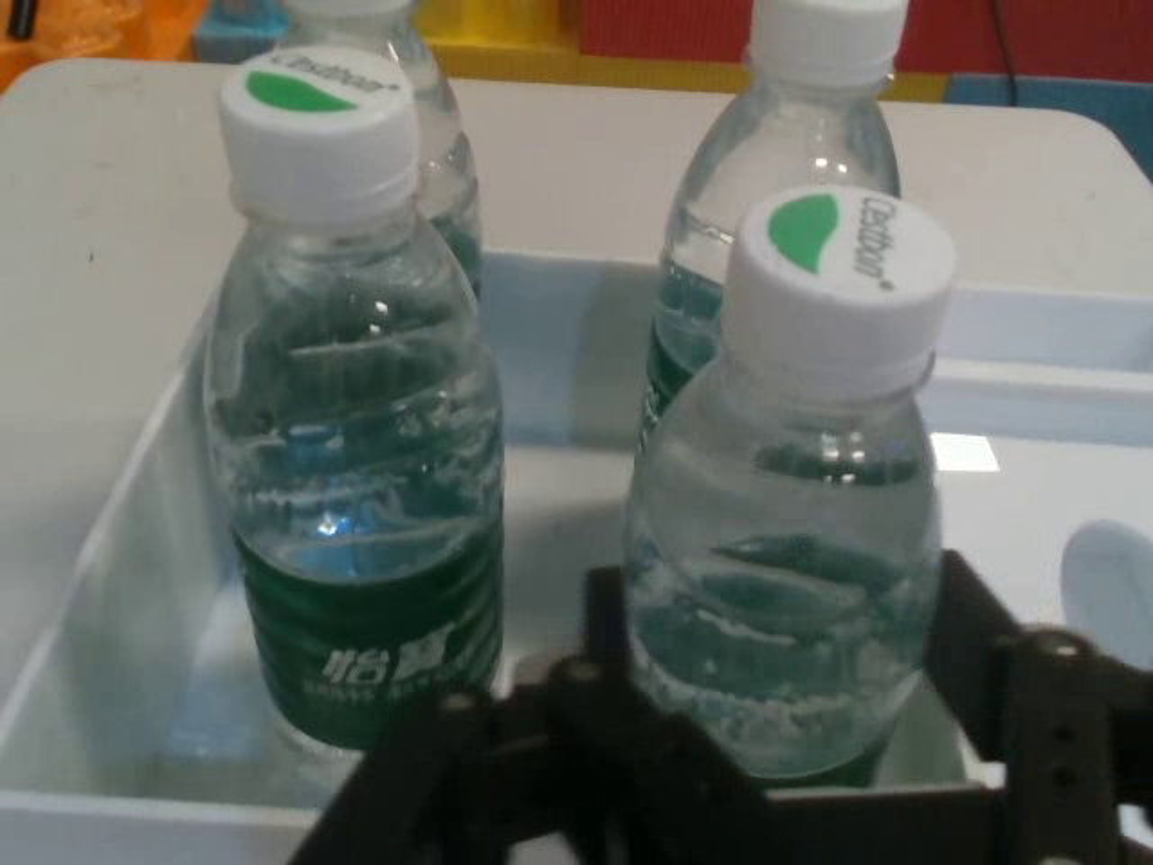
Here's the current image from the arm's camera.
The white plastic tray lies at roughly 10.9 inches from the camera.
